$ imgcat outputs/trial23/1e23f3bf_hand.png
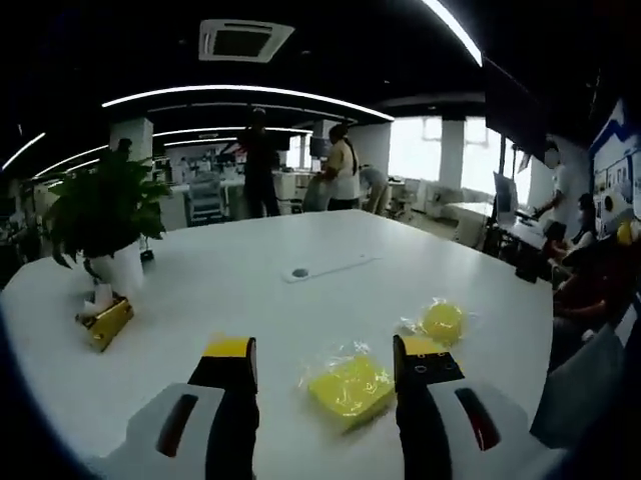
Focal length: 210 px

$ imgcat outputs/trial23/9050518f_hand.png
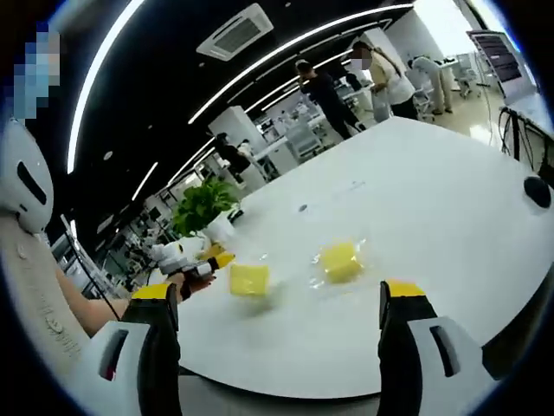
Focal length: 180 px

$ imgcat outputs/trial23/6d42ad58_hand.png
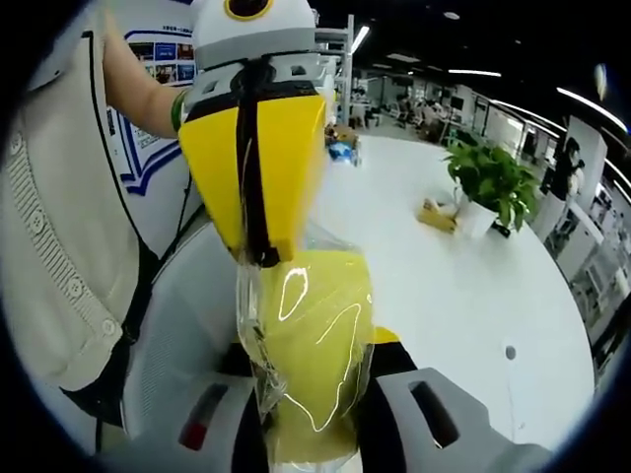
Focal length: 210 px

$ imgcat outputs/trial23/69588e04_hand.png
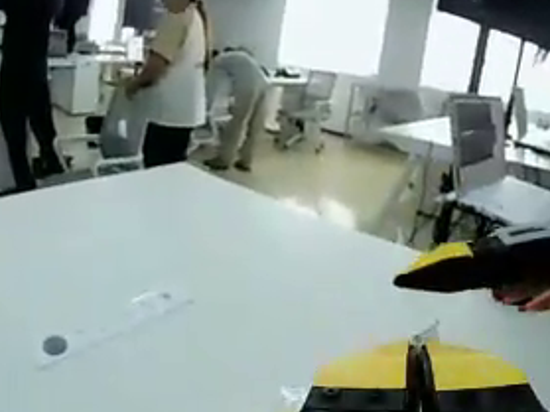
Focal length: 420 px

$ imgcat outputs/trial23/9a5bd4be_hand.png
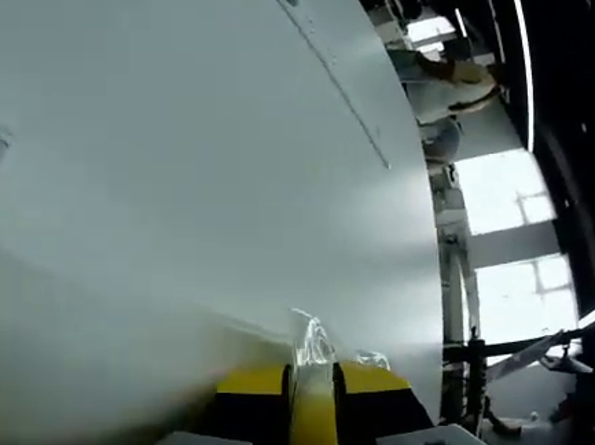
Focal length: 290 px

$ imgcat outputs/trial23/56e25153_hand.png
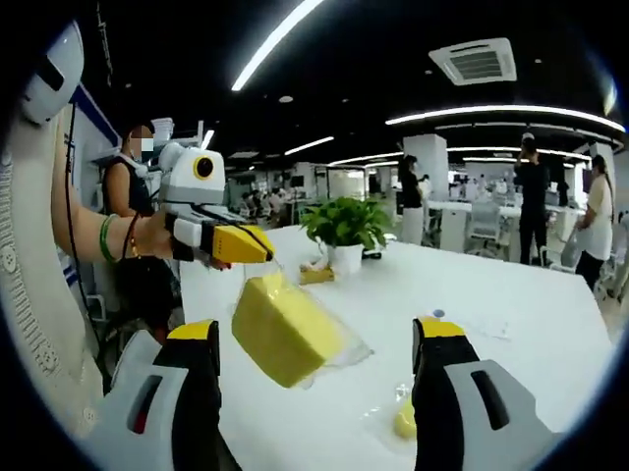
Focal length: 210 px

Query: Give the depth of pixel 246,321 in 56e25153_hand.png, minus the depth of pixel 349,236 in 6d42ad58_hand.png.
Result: -1.4 ft
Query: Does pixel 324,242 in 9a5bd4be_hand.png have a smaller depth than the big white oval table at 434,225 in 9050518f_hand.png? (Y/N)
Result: Y
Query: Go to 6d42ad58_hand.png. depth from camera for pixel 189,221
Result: roughly 6.0 ft
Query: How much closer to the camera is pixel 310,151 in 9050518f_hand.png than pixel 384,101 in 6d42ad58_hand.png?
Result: 5.2 ft
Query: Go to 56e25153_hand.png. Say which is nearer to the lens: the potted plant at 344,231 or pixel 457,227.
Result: the potted plant at 344,231
